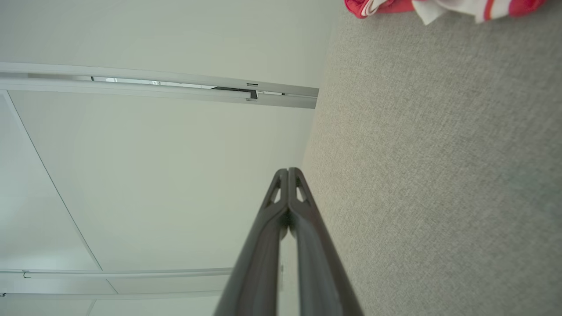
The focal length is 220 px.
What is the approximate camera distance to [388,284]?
18.6 cm

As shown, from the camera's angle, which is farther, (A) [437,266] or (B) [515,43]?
(A) [437,266]

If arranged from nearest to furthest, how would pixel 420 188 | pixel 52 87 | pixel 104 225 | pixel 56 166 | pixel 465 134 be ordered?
pixel 465 134 → pixel 420 188 → pixel 52 87 → pixel 56 166 → pixel 104 225

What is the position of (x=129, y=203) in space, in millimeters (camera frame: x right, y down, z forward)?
(-619, 187, 878)

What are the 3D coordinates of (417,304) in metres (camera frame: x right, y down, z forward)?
(0.103, 0.110, 0.158)

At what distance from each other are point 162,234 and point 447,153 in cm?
113.6

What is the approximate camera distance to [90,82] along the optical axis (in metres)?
0.618

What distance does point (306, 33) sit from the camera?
0.657 meters

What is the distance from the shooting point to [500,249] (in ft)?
0.360

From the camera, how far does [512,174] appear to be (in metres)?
0.106

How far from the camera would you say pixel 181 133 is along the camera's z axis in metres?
0.751

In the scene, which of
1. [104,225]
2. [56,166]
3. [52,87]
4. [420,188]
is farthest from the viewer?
[104,225]

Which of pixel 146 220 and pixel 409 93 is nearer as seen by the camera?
pixel 409 93

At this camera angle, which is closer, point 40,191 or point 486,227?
point 486,227

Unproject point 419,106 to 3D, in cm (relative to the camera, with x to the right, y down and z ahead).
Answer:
(10.6, -3.9, 16.3)

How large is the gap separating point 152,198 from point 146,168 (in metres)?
0.150

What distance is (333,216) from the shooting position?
11.35 inches

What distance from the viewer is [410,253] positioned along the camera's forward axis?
0.165 metres

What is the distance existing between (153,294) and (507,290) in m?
1.545

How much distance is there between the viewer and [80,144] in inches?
28.05

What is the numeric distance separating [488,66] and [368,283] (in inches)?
7.98

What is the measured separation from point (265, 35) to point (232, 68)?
0.463 ft

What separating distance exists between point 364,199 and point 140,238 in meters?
1.115
